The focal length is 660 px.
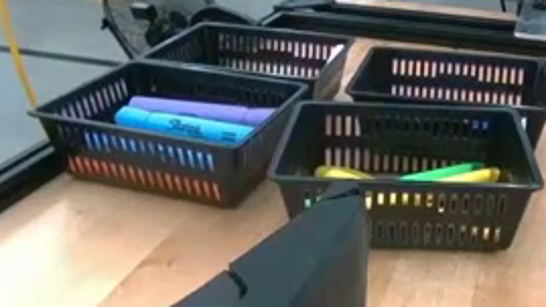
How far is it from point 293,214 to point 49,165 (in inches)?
7.23

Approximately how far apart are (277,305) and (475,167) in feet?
1.321

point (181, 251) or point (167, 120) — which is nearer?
point (181, 251)

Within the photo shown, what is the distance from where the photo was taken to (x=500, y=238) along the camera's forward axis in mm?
375

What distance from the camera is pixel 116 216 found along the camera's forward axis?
0.448 meters

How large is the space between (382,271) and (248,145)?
0.117 m

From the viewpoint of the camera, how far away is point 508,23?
739mm

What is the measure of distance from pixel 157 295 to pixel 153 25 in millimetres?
2208

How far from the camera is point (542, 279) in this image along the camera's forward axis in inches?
14.01

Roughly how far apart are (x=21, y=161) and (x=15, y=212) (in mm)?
42

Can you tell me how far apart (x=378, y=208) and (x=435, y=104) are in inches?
4.59

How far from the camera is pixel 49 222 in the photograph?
446mm

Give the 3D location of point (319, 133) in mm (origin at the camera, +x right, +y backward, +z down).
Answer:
(35, -478, -15)

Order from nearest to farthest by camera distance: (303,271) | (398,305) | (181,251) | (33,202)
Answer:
(303,271)
(398,305)
(181,251)
(33,202)

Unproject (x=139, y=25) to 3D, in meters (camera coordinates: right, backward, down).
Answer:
(-0.473, -2.531, -0.472)

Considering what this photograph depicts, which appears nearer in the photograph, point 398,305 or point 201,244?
point 398,305

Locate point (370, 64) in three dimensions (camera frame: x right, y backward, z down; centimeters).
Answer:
(8.5, -56.8, -7.8)

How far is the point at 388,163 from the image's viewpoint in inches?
18.81

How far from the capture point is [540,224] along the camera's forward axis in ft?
1.326

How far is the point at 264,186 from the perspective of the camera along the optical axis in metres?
0.468

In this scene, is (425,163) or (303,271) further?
(425,163)

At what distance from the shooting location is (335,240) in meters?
0.085

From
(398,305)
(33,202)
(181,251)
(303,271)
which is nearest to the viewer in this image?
(303,271)
